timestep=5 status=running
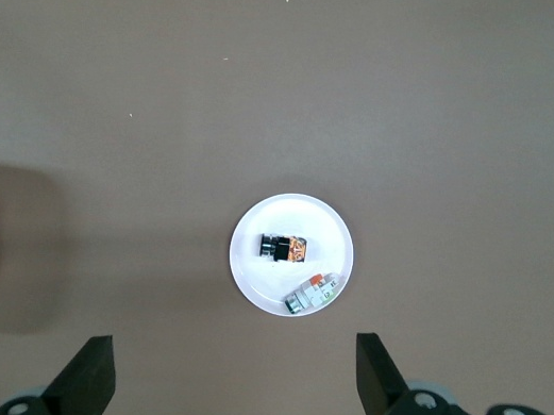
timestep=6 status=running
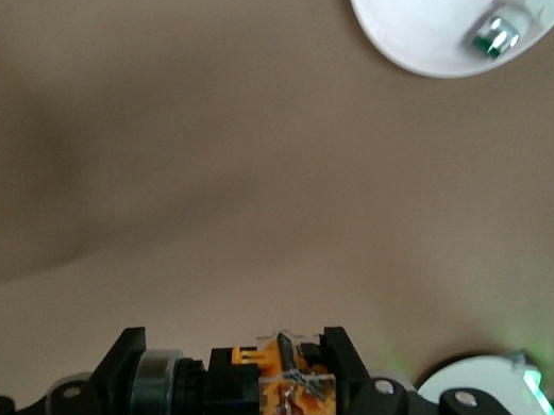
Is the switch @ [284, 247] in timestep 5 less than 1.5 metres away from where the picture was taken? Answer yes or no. yes
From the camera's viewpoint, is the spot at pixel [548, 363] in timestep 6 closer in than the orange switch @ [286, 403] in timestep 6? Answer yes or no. no
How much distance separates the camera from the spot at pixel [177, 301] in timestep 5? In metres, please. around 0.632 metres
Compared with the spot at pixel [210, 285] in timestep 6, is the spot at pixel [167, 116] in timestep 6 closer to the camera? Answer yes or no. yes
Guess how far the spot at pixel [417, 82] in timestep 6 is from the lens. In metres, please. around 0.343 metres
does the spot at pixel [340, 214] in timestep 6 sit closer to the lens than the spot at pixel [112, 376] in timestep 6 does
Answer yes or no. no
